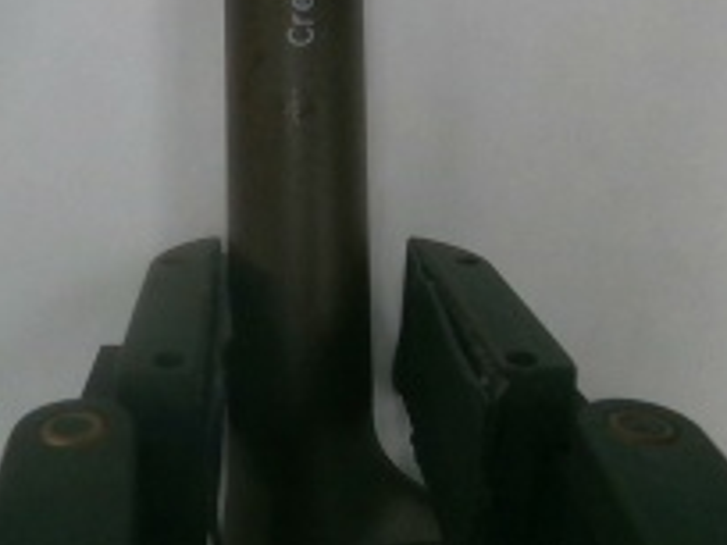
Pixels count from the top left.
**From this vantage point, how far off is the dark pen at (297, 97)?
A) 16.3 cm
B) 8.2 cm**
B

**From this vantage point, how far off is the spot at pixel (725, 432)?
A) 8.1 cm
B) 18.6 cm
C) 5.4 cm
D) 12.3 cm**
D

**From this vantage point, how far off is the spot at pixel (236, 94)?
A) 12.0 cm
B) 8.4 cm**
B

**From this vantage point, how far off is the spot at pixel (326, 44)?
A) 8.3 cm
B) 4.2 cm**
A

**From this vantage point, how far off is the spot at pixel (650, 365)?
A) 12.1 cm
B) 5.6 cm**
A

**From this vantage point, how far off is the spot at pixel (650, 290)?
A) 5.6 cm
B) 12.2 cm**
B

